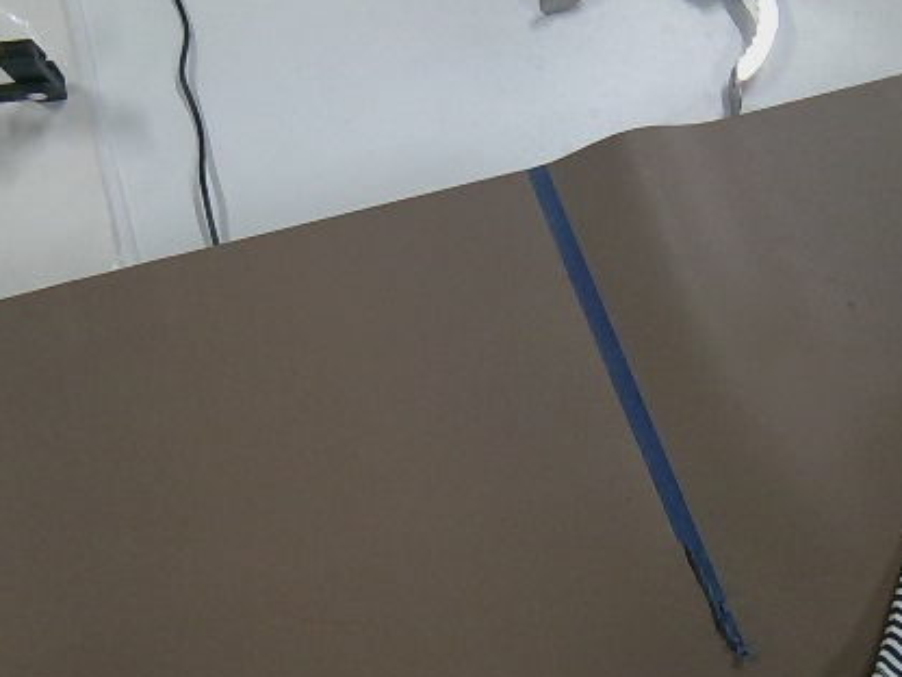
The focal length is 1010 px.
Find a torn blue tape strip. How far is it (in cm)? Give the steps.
Location: (649, 439)
Endpoints: (535, 170), (739, 659)
Size in pixels = √((739 - 535)² + (659 - 170)²) = 530 px
True size ≈ 25.0 cm
Distance from the camera = focal length × true size / size in pixels = 1010 × 25.0 / 530 = 47.6 cm
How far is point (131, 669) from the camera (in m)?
0.412
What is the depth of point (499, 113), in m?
0.636
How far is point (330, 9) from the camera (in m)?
0.657
